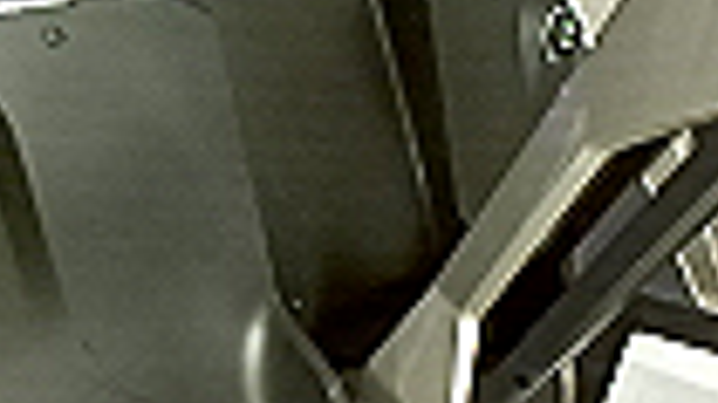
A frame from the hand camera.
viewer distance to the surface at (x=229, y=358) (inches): 14.3
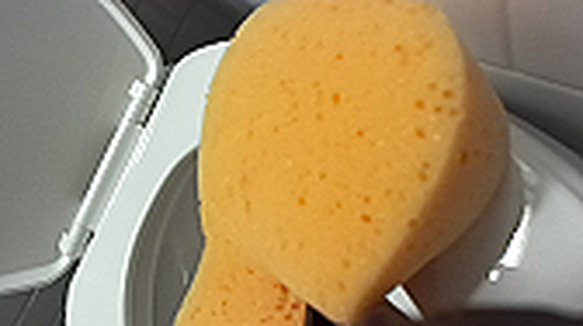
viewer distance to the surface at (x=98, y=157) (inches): 12.9
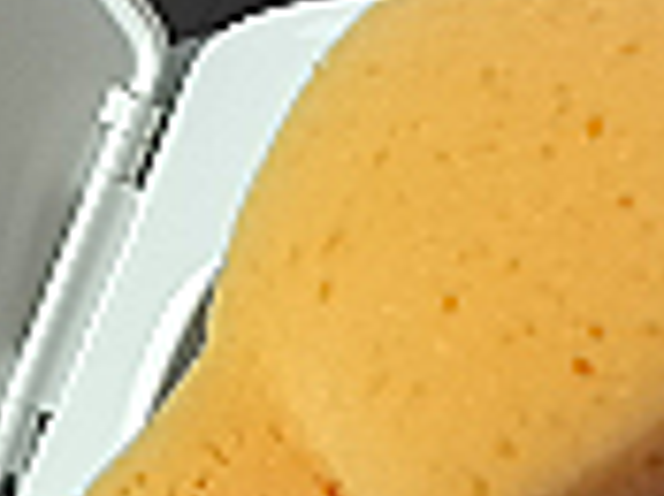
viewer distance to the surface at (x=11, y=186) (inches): 12.6
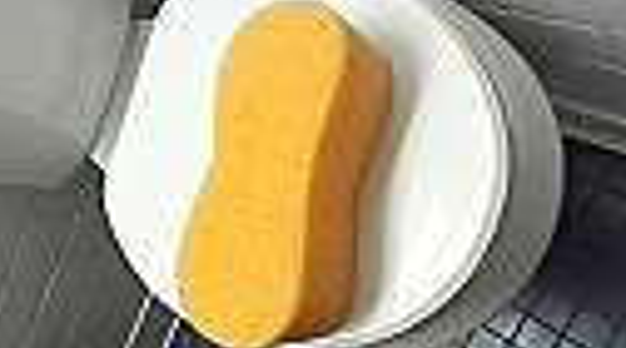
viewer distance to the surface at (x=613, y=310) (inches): 22.2
